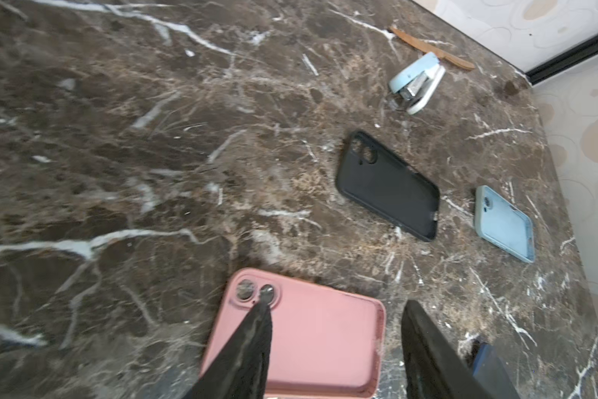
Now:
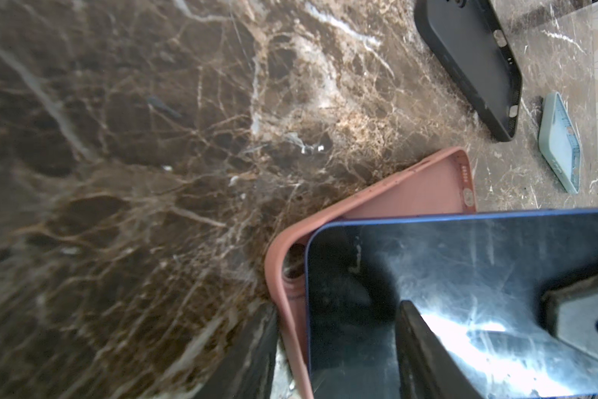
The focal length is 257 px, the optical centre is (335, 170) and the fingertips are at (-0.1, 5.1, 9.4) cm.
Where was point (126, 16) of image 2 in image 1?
[170, 255]
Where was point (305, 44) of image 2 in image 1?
[259, 232]
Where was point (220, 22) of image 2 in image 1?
[212, 240]
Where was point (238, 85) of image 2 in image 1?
[221, 269]
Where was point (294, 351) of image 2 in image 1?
out of view
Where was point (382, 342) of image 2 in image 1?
out of view
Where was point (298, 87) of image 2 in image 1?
[254, 258]
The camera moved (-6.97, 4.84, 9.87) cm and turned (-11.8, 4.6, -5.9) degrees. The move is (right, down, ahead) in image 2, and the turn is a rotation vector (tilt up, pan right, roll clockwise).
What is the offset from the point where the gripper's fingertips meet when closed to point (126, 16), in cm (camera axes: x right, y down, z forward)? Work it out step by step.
In image 1: (170, 255)
Lens distortion: small, but non-square pixels can throw off triangulation
Depth by eye ~ 7.6 cm
Right of the camera ~ -6.2 cm
Down from the camera ~ -4.3 cm
Offset = (right, down, depth) - fingertips = (-6.2, -4.3, 7.6) - (-0.1, 5.1, 9.4) = (-6.1, -9.4, -1.8) cm
Is that point where the fingertips would close? no
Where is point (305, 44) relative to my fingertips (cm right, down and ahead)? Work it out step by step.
In image 1: (259, 232)
Lens distortion: small, but non-square pixels can throw off triangulation
Depth by eye ~ 11.3 cm
Right of the camera ~ -1.3 cm
Down from the camera ~ -5.2 cm
Offset = (right, down, depth) - fingertips = (-1.3, -5.2, 11.3) - (-0.1, 5.1, 9.4) = (-1.2, -10.3, 1.9) cm
Is that point where the fingertips would close? no
